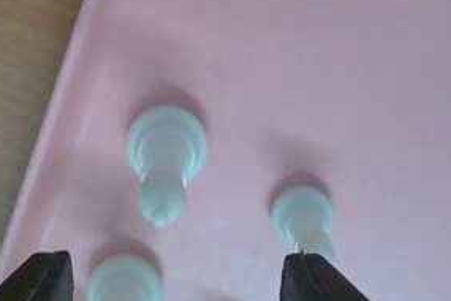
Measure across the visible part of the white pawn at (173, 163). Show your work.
Actual size ≈ 1.7 cm
Endpoints: (138, 172), (206, 155)
Size in the image = √((206 - 138)² + (172 - 155)²) = 70 px
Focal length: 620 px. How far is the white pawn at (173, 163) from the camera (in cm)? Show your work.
Depth = focal length · actual size / size in the image = 620 · 1.7 / 70 = 15.1 cm
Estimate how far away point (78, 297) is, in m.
0.17
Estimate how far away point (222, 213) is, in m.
0.16
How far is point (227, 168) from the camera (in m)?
0.15
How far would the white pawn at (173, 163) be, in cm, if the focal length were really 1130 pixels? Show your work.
Depth = focal length · actual size / size in the image = 1130 · 1.7 / 70 = 27.4 cm
